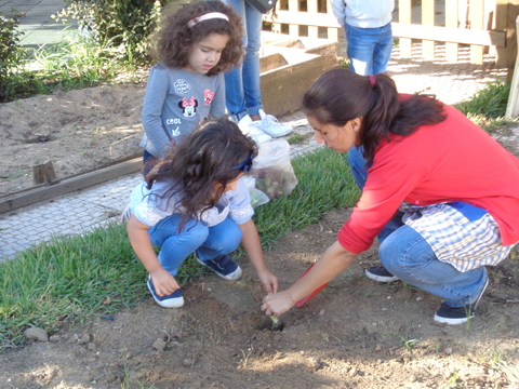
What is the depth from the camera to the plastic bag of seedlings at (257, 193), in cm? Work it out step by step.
Edge pixels: (249, 175), (260, 205)
True size across the line of sight ≈ 19.2 cm
Size in pixels = √((260 − 249)² + (205 − 175)²) = 32 px
Focal length ≈ 570 px
Depth = focal length × true size / size in pixels = 570 × 19.2 / 32 = 342.0 cm
